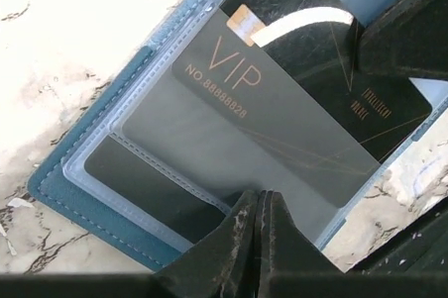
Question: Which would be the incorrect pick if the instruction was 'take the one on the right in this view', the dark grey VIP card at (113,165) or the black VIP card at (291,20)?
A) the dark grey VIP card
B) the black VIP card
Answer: A

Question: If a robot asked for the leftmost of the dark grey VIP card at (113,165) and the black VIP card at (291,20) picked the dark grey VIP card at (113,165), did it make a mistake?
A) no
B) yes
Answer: A

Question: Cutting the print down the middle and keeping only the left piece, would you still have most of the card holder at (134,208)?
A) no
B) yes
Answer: B

